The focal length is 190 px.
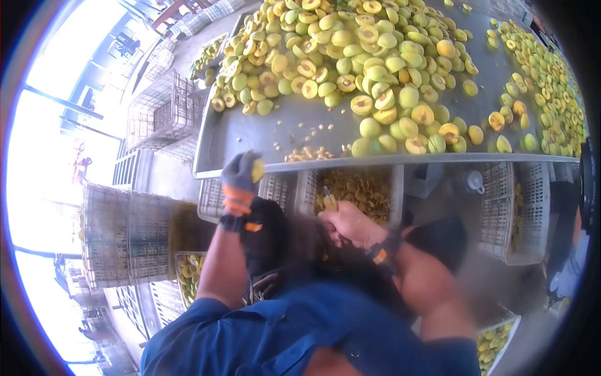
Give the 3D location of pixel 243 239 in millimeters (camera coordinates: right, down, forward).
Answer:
(-130, 118, 407)

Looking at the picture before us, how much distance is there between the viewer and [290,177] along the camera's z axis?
3.296 ft

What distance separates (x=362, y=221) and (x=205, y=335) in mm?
330

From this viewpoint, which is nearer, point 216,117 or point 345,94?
point 345,94

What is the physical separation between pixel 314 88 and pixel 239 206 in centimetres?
41.8

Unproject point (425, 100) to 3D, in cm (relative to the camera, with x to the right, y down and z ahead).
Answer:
(35.9, -24.6, 43.2)

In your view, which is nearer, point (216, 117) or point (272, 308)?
point (272, 308)

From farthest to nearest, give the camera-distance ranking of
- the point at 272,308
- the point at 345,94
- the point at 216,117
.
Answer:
the point at 216,117 → the point at 345,94 → the point at 272,308

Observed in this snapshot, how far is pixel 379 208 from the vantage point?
2.492 feet

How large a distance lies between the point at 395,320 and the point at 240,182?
37.0 centimetres

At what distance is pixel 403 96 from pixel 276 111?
401 millimetres

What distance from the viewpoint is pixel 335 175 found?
85.7 cm

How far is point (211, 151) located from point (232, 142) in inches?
4.05

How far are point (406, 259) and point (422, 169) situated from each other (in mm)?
550

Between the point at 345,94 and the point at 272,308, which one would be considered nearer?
the point at 272,308

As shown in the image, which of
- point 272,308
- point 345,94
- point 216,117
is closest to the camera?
point 272,308

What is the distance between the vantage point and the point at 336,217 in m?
0.379

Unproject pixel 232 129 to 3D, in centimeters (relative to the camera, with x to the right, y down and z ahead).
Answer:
(-25.5, -21.1, 65.9)

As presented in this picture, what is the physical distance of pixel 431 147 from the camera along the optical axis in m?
0.403

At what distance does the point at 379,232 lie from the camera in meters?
0.341

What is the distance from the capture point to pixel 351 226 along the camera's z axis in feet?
1.172

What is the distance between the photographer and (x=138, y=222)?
0.686m

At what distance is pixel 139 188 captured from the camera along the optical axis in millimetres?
1514
